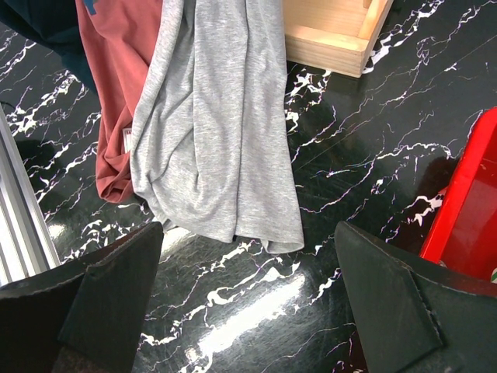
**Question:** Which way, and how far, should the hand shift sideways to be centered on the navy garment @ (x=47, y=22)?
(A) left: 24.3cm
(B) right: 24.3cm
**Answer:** A

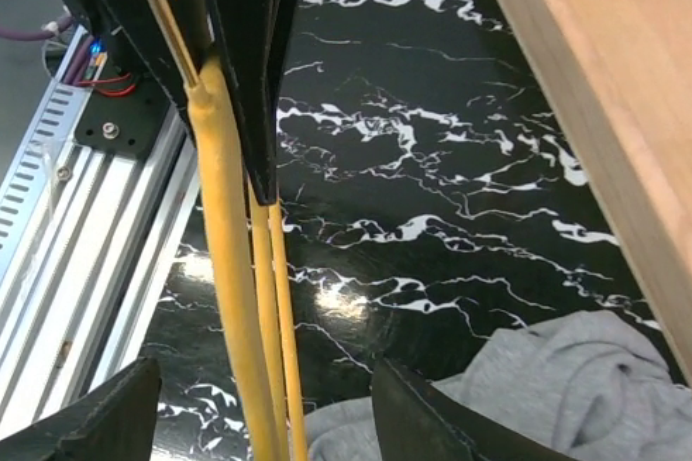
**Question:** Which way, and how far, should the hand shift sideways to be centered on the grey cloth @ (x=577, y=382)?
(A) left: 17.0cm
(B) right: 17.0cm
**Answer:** B

